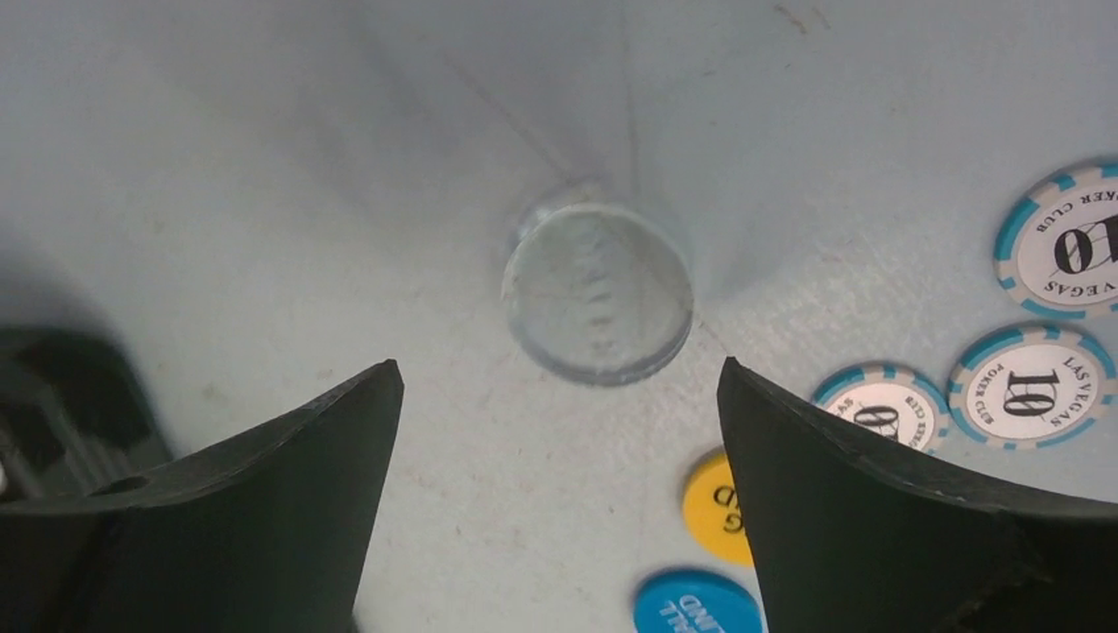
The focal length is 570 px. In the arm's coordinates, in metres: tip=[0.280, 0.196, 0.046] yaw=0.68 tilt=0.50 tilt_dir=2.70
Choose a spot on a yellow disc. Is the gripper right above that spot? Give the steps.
Yellow disc: pixel (712, 508)
Spot straight below the gripper: (584, 322)
Gap right in the picture ~ 0.047 m
Gap up in the picture ~ -0.065 m
Picture right, in the arm's axes = (cos(yaw), sin(yaw)) = (cos(0.68), sin(0.68)) = (0.778, 0.629)
Picture up, in the arm's axes = (-sin(yaw), cos(yaw)) = (-0.629, 0.778)
Move = gap right * picture right + gap up * picture up = 0.047 * (0.778, 0.629) + (-0.065) * (-0.629, 0.778) = (0.077, -0.021) m
Goal = tip + move = (0.280, 0.196) + (0.077, -0.021) = (0.357, 0.175) m
Distance to move = sqrt(0.077**2 + (-0.021)**2) = 0.080 m
Lined up (within 0.02 m)? 0.080 >= 0.02, so no
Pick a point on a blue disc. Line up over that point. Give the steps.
Blue disc: pixel (688, 600)
Spot straight below the gripper: (584, 322)
Gap right in the picture ~ 0.044 m
Gap up in the picture ~ -0.114 m
Picture right, in the arm's axes = (cos(yaw), sin(yaw)) = (cos(0.68), sin(0.68)) = (0.778, 0.629)
Picture up, in the arm's axes = (-sin(yaw), cos(yaw)) = (-0.629, 0.778)
Move = gap right * picture right + gap up * picture up = 0.044 * (0.778, 0.629) + (-0.114) * (-0.629, 0.778) = (0.106, -0.061) m
Goal = tip + move = (0.280, 0.196) + (0.106, -0.061) = (0.386, 0.135) m
Distance to move = sqrt(0.106**2 + (-0.061)**2) = 0.122 m
Lined up to begin with (within 0.02 m)? 0.122 >= 0.02, so no
